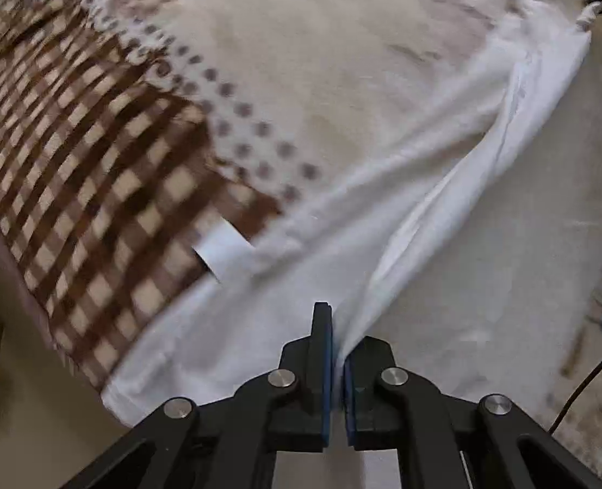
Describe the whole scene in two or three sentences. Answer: A black two-fingered gripper is pinching a fold of white cloth. The cloth lies over a soft surface with a pale, blotchy pattern, and a brown and cream checked fabric with a dotted border is beside it.
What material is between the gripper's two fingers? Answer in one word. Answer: Cloth
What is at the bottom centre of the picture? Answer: It is a black gripper with two fingers.
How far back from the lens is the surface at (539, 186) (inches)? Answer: roughly 7.5 inches
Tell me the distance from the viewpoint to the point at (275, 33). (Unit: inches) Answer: roughly 8.2 inches
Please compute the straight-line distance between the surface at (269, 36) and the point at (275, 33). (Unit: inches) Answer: roughly 0.2 inches
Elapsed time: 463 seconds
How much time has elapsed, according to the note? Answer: 463 seconds
